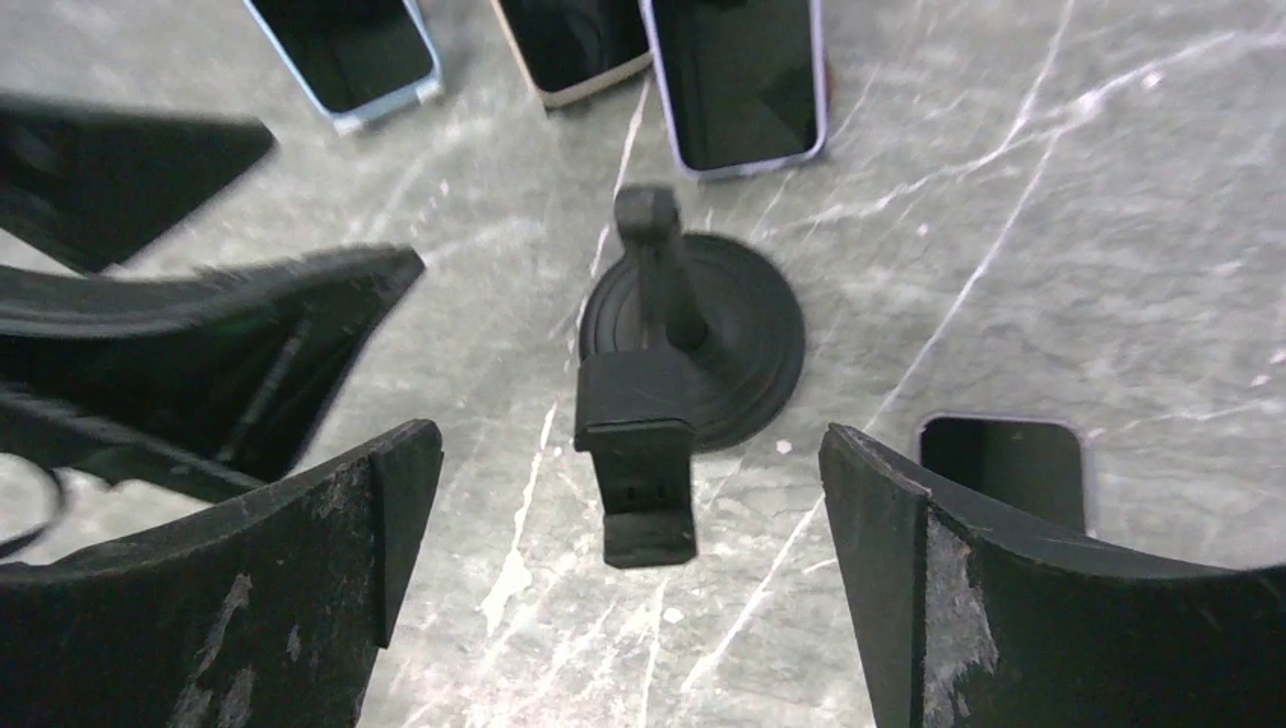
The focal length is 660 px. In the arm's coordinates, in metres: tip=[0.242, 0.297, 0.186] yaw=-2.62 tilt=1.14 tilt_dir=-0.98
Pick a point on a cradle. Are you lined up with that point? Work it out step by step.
Cradle: at (639, 455)
Spot straight below the gripper: (642, 452)
Gap right in the image ≈ -0.001 m
Gap up in the image ≈ 0.000 m
Image right, in the arm's axes = (cos(yaw), sin(yaw)) = (cos(-2.62), sin(-2.62)) = (-0.867, -0.498)
Image up, in the arm's axes = (-sin(yaw), cos(yaw)) = (0.498, -0.867)
Move = gap right * image right + gap up * image up = -0.001 * (-0.867, -0.498) + 0.000 * (0.498, -0.867) = (0.001, 0.000) m
Goal = tip + move = (0.242, 0.297) + (0.001, 0.000) = (0.243, 0.297) m
Length of the move = sqrt(0.001^2 + 0.000^2) = 0.001 m
Lined up (within 0.02 m)? 0.001 < 0.02, so yes
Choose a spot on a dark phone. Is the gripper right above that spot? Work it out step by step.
Dark phone: at (1003, 466)
Spot straight below the gripper: (642, 452)
Gap right in the image ≈ 0.135 m
Gap up in the image ≈ 0.009 m, ignoring height (the point only appears below the landing spot because of the viewpoint)
Image right, in the arm's axes = (cos(yaw), sin(yaw)) = (cos(-2.62), sin(-2.62)) = (-0.867, -0.498)
Image up, in the arm's axes = (-sin(yaw), cos(yaw)) = (0.498, -0.867)
Move = gap right * image right + gap up * image up = 0.135 * (-0.867, -0.498) + 0.009 * (0.498, -0.867) = (-0.113, -0.075) m
Goal = tip + move = (0.242, 0.297) + (-0.113, -0.075) = (0.129, 0.222) m
Length of the move = sqrt((-0.113)^2 + (-0.075)^2) = 0.136 m
Lined up (within 0.02 m)? 0.136 >= 0.02, so no
